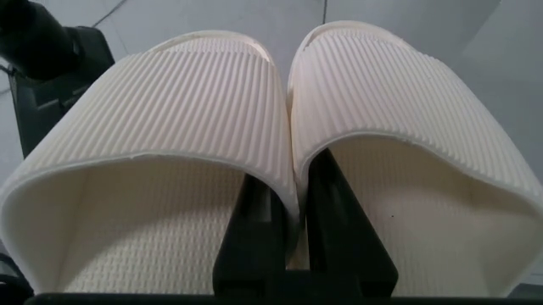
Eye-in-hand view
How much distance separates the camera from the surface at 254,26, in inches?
36.5 inches.
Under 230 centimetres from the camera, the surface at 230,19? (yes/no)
Yes.
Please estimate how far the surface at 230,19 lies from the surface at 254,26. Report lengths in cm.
9.4 centimetres.
